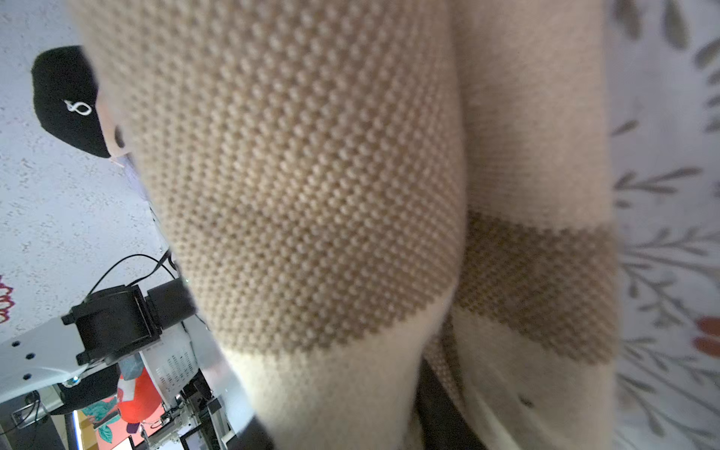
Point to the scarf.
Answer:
(312, 194)

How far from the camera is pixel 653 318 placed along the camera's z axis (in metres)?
0.06

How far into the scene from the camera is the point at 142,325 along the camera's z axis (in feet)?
1.11

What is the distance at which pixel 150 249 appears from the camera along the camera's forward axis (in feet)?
2.09

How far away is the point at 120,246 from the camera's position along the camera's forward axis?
58.8cm

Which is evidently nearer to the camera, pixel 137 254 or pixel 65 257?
pixel 65 257

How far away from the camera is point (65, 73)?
276 millimetres

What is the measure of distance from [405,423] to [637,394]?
67 millimetres

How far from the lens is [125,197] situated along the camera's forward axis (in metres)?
0.57

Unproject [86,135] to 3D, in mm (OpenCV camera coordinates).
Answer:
(-318, -93, 294)

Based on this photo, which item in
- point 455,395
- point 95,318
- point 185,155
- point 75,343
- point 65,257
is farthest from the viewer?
point 65,257

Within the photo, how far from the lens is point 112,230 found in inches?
22.34

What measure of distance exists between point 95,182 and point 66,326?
0.37m

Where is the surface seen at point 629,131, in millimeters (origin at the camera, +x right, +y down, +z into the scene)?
(61, -19, 56)

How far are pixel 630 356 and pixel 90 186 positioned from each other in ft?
2.55

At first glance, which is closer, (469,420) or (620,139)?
(620,139)

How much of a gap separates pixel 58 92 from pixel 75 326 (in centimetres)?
24.3

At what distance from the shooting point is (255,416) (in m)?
0.07
